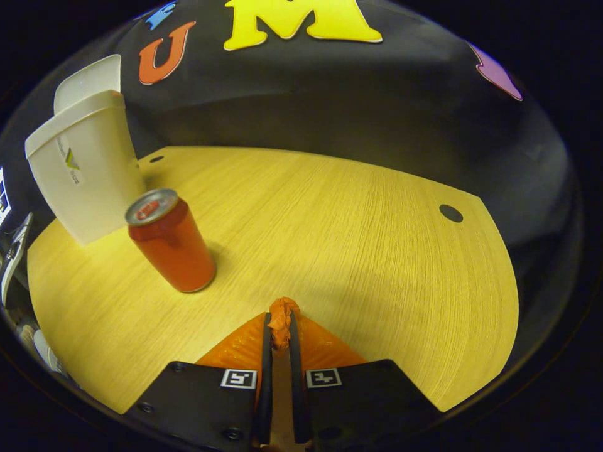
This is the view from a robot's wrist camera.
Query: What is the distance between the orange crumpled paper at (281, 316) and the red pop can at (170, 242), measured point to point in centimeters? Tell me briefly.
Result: Approximately 11.0 centimetres.
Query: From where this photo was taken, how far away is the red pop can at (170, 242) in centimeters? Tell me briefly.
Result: Roughly 13.8 centimetres from the viewpoint.
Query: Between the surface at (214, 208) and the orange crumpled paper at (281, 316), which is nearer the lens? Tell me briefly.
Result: Pretty sure it's the orange crumpled paper at (281, 316).
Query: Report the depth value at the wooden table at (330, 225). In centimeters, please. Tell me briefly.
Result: The depth is 27.5 centimetres.
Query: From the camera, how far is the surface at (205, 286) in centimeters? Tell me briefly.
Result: It's about 19.4 centimetres away.
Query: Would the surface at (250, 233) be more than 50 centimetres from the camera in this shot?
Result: nope
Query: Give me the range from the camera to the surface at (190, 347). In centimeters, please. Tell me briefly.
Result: Looks like 13.7 centimetres.
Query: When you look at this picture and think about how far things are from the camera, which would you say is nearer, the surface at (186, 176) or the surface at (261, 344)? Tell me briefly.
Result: The surface at (261, 344) is nearer.
